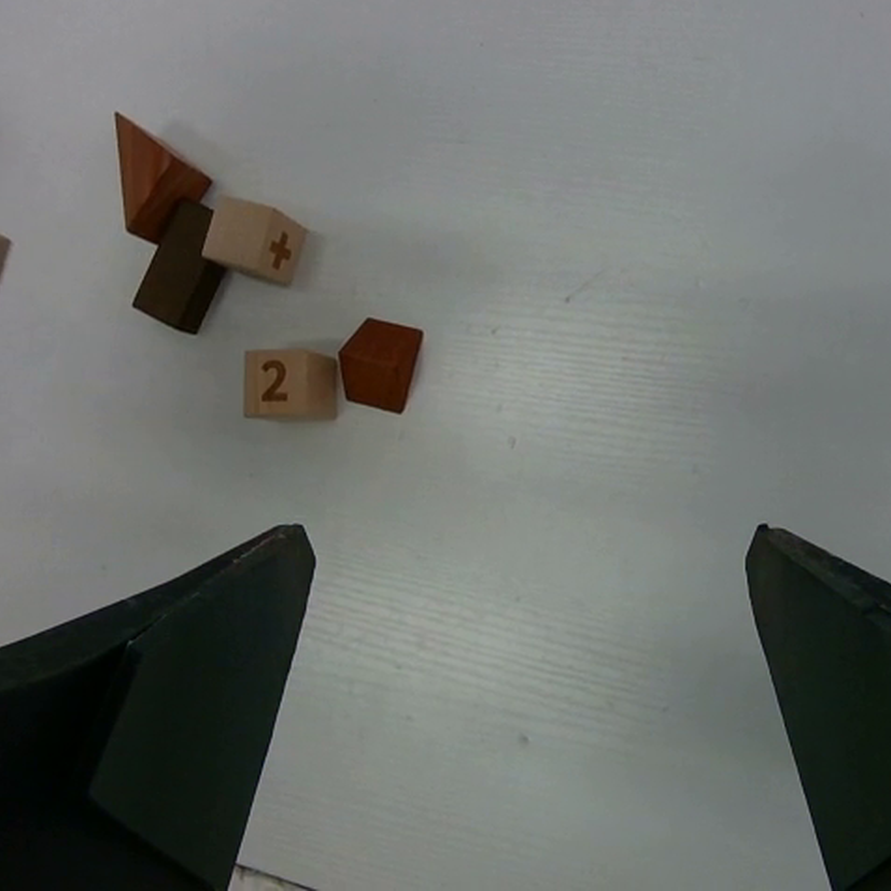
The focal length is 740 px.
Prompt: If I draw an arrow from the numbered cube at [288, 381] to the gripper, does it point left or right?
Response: Right

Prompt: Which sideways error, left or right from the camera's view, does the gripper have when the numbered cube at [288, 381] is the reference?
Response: Right

